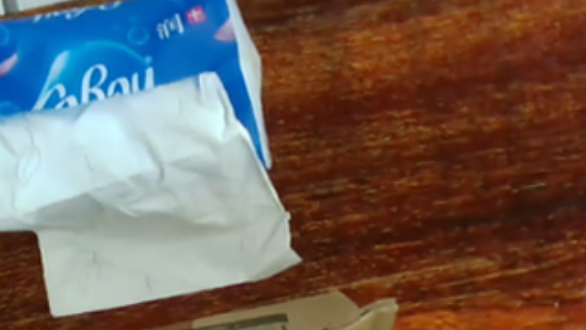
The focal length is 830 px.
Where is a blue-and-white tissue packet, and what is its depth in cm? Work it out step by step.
Position in the image: (108, 178)
Edge pixels: (90, 8), (146, 300)
Size in pixels = sqrt((146 - 90)^2 + (300 - 8)^2) = 297 px
True size: about 15.0 cm
Distance from the camera = focal length * true size / size in pixels = 830 * 15.0 / 297 = 41.9 cm
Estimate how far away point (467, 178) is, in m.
0.43
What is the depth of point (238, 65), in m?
0.39
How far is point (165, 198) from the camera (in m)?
0.40
